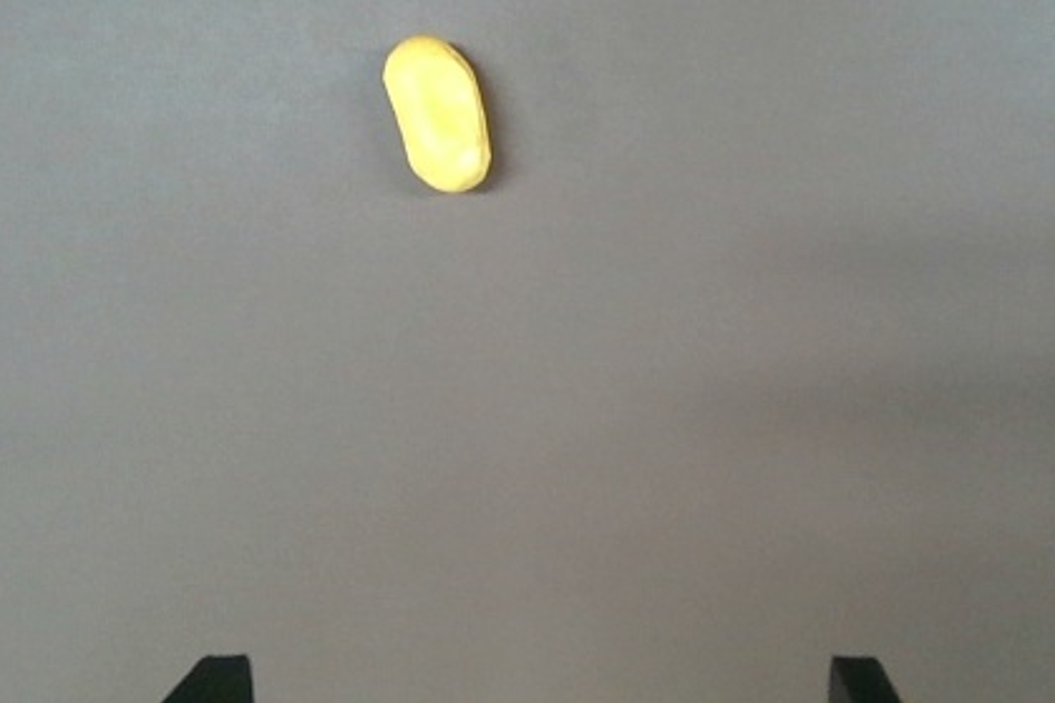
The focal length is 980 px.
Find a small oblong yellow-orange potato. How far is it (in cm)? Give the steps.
Location: (431, 84)
Edge pixels: (416, 35), (464, 189)
Size in the image = sqrt((464 - 416)**2 + (189 - 35)**2) = 161 px
True size ~ 9.3 cm
Distance = focal length * true size / size in the image = 980 * 9.3 / 161 = 56.6 cm
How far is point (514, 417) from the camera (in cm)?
65.8
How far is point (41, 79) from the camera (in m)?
0.62
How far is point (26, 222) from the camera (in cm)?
63.8
